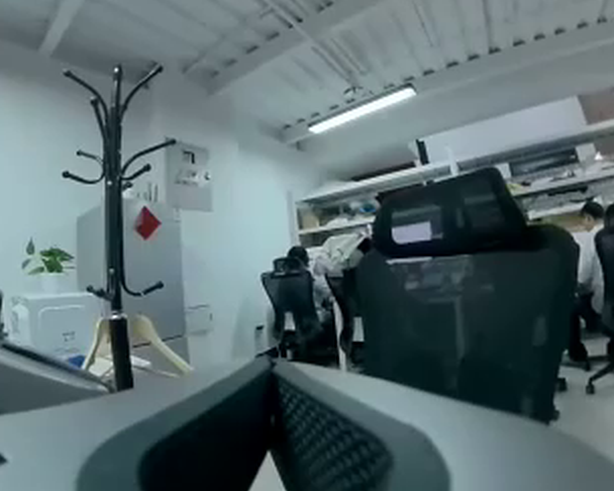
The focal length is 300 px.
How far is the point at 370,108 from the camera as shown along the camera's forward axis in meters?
2.690

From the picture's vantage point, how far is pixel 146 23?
167.1cm

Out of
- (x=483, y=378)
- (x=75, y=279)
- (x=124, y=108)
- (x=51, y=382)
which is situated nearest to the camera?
(x=51, y=382)

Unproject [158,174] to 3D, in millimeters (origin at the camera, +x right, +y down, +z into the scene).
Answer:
(-1104, -520, 2058)

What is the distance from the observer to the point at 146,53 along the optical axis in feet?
6.536

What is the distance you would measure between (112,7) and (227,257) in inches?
84.68

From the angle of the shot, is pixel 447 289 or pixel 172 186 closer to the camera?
pixel 447 289

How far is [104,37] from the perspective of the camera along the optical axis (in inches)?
66.24

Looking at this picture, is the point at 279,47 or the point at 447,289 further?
the point at 279,47

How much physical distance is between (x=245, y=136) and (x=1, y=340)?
3367 millimetres

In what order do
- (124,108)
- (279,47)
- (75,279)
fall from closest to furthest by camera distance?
(124,108), (75,279), (279,47)

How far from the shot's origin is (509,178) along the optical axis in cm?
271.8

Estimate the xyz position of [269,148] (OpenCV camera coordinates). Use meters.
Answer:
(-0.448, -1.196, 3.601)

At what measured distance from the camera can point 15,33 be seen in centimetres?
124.7

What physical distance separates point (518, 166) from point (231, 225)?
2888 millimetres

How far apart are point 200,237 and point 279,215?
1.404 meters

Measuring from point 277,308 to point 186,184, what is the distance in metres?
1.272

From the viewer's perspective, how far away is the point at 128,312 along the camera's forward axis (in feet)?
4.748

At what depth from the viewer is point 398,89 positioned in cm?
246.3

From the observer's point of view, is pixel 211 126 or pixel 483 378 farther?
pixel 211 126

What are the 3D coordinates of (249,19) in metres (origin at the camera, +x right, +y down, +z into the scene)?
(-0.388, -1.664, 1.858)

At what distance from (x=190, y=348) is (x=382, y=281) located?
6.176 feet

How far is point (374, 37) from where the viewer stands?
224.3cm
